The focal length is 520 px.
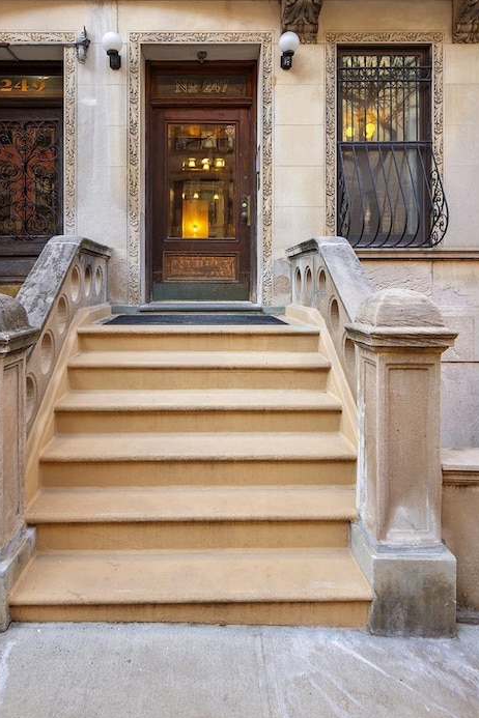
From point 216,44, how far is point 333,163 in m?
1.97

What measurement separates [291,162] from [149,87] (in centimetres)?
209

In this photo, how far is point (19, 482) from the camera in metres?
2.92

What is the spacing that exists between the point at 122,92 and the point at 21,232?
2.15 meters

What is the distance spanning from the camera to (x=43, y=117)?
632cm

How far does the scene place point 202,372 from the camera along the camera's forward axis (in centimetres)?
402

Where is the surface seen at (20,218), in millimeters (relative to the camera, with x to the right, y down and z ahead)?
(-2789, -1798, 6412)

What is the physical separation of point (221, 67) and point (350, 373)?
15.6ft

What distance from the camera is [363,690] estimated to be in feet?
7.72

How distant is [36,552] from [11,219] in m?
4.75

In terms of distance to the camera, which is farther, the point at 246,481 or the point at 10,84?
the point at 10,84

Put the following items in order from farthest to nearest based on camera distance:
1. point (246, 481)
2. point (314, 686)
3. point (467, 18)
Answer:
point (467, 18), point (246, 481), point (314, 686)

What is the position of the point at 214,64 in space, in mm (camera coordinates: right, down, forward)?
(-321, -3717, 6286)

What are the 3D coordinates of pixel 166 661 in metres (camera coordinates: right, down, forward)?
(-0.34, 1.38, 2.47)

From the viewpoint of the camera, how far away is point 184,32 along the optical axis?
5.84m

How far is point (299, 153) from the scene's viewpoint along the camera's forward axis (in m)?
5.95

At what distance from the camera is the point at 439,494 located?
2820 millimetres

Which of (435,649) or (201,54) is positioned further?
(201,54)

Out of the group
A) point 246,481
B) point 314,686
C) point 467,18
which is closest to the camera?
point 314,686

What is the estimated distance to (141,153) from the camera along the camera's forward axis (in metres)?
6.04

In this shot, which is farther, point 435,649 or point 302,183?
point 302,183

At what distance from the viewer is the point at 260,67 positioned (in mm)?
5923

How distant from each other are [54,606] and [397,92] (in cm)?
625
